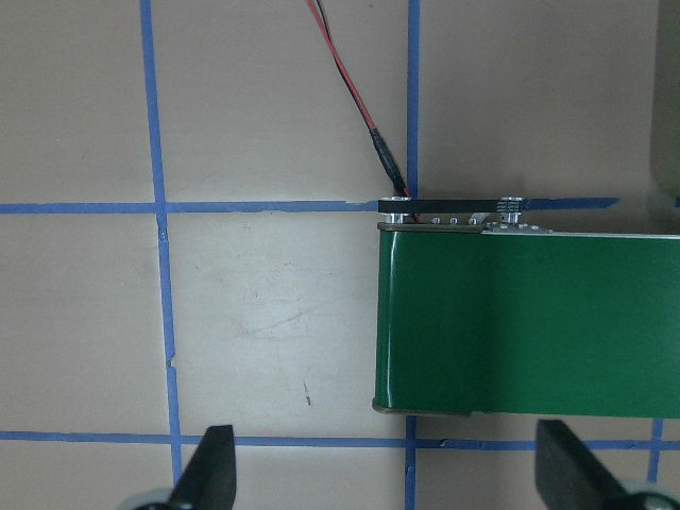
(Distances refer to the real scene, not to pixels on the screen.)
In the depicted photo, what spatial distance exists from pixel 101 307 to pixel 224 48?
0.898 feet

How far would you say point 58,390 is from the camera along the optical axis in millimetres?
500

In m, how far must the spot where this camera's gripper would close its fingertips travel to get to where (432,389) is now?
0.26

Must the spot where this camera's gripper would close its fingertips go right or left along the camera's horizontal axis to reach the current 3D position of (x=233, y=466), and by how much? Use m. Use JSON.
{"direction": "left", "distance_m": 0.045}

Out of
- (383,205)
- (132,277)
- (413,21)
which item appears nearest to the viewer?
(383,205)

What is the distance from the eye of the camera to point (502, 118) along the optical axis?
1.436ft

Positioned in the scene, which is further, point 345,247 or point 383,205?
point 345,247

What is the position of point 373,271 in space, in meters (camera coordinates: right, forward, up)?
(0.029, 0.465, -0.014)

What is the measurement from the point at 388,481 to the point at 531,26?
449mm

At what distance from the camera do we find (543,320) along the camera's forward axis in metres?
0.39

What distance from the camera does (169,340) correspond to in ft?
1.59

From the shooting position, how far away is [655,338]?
391 millimetres

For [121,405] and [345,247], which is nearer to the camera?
[345,247]

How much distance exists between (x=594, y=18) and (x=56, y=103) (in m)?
0.48

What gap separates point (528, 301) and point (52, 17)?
48.3 cm

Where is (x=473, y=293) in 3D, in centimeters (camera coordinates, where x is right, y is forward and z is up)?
(10.4, 39.2, -2.9)

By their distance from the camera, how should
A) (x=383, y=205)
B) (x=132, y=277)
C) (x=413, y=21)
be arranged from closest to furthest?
(x=383, y=205) < (x=413, y=21) < (x=132, y=277)

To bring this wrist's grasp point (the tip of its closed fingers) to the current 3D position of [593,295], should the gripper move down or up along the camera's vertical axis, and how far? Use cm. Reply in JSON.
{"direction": "up", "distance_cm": 2.7}

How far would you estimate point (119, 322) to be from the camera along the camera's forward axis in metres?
0.48

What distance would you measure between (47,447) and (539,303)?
50.6 cm

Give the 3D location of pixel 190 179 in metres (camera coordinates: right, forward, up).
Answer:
(-0.142, 0.460, 0.073)

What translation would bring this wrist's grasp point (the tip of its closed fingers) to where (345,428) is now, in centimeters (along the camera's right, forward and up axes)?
(-0.9, 33.2, -11.4)

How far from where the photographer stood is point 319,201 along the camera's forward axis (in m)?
0.46

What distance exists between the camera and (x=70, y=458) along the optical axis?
512 mm

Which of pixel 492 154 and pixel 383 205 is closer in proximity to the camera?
pixel 383 205

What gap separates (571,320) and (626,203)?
0.439ft

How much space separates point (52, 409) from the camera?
0.50 metres
